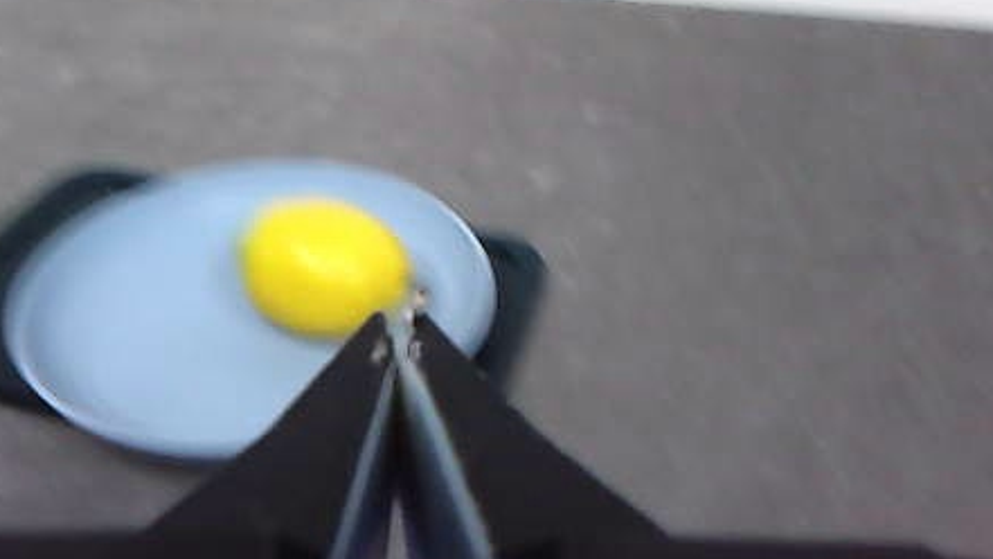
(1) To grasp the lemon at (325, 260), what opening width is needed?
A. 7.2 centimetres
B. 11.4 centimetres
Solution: A.
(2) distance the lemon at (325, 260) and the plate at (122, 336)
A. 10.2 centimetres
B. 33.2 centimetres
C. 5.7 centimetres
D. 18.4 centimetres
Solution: A.
